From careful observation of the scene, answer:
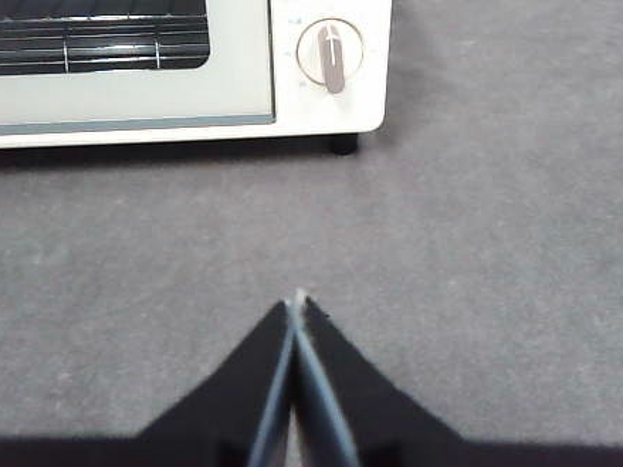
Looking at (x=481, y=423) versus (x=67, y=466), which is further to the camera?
(x=481, y=423)

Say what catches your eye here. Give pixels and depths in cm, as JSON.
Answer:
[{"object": "oven", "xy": [247, 10], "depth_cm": 32.8}, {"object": "table", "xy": [544, 209], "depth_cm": 36.3}]

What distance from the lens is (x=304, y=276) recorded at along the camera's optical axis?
31.5cm

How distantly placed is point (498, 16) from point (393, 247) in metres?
0.388

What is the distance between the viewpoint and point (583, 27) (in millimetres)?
596

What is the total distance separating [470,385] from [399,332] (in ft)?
0.124

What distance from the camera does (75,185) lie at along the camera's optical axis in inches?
14.66

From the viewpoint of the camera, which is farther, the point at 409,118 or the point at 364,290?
the point at 409,118

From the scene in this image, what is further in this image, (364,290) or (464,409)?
(364,290)

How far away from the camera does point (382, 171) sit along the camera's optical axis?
39.3 cm

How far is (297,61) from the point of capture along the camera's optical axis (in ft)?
1.130

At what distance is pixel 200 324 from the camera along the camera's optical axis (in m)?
0.288

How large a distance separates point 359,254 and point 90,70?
17.6 cm

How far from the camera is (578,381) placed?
26.9cm

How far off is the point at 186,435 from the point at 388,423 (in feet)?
0.084

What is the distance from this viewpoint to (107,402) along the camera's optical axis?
25.4cm

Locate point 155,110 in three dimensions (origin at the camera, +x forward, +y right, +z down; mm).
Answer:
(358, -89, -70)

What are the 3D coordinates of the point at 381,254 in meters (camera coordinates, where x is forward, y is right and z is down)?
(0.329, 0.036, 0.011)
